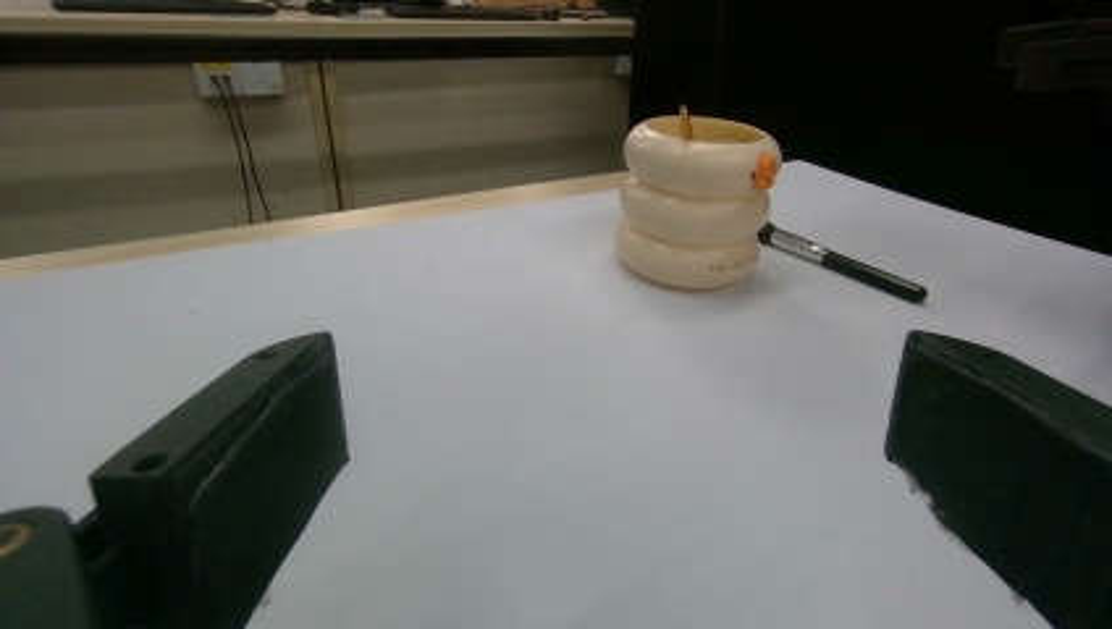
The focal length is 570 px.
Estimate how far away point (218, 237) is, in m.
0.476
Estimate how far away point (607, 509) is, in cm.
22.5
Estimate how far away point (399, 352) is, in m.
0.310
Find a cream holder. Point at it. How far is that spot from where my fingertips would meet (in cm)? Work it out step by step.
Where the fingertips would meet: pixel (605, 352), depth ≈ 11.4 cm
Cream holder: pixel (693, 195), depth ≈ 35.2 cm
Ahead = object depth - fingertip depth = 35.2 - 11.4 = 23.8 cm
Right of the fingertips ≈ 7.5 cm
Down from the fingertips ≈ -8.2 cm
Distance = √(ahead² + right² + down²) = √(23.8² + 7.5² + (-8.2)²) = 26.3 cm
